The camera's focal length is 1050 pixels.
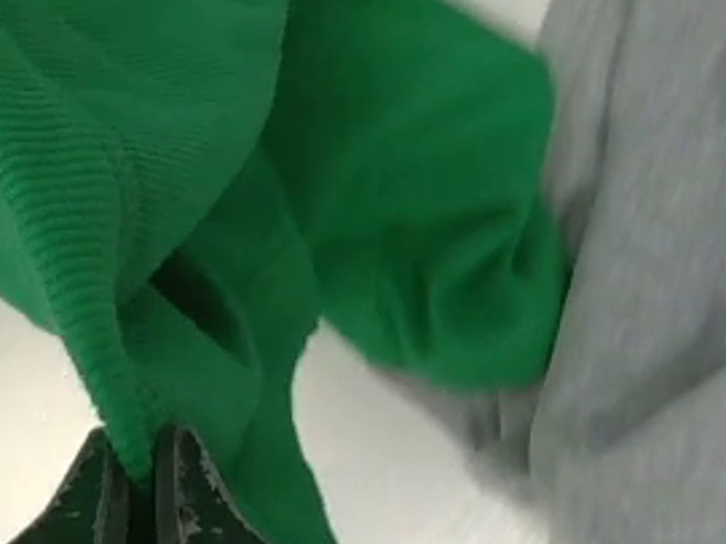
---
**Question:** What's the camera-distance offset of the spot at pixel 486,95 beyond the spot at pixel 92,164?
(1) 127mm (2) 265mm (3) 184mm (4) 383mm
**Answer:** 3

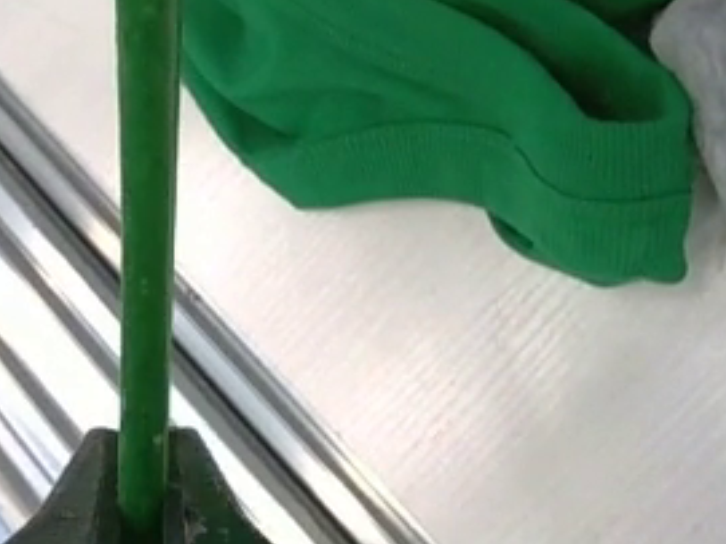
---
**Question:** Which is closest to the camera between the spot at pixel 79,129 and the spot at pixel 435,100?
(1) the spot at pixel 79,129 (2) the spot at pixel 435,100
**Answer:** 2

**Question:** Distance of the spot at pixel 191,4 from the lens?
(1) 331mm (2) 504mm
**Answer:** 1

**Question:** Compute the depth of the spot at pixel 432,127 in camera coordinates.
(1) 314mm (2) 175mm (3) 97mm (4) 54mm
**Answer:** 1

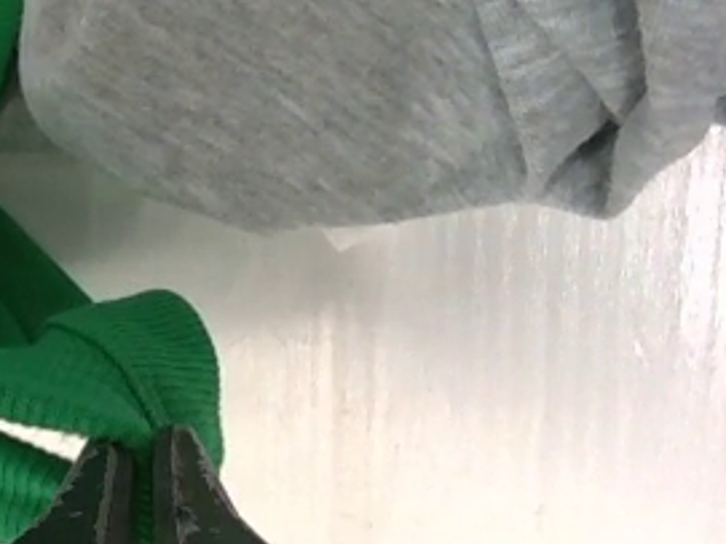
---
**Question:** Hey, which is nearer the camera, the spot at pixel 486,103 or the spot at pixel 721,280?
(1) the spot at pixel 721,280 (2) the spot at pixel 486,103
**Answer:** 2

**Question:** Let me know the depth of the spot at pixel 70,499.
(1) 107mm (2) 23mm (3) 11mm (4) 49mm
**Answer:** 1

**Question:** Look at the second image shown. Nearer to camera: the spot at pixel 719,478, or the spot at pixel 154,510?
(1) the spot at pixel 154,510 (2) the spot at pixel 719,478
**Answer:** 1

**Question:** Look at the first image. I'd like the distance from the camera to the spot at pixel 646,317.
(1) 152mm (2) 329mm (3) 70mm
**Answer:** 2

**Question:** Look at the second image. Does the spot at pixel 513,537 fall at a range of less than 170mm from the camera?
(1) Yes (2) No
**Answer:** 2

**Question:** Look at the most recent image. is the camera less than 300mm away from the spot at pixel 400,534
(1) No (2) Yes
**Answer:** 2

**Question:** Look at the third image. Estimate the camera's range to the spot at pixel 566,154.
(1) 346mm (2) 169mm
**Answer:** 2

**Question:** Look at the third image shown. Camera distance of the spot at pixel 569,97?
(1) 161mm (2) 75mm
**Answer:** 1

